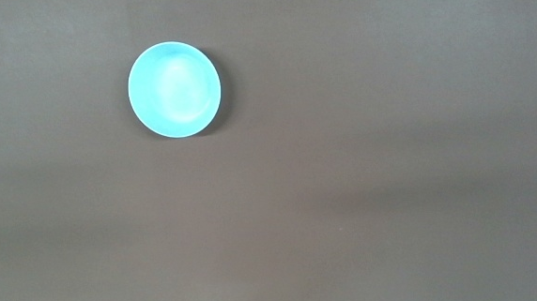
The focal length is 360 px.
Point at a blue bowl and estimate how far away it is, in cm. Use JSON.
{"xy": [176, 90], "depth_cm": 50.4}
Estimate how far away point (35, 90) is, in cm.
51.2
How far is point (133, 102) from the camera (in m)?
0.480
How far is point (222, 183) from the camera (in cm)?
55.1
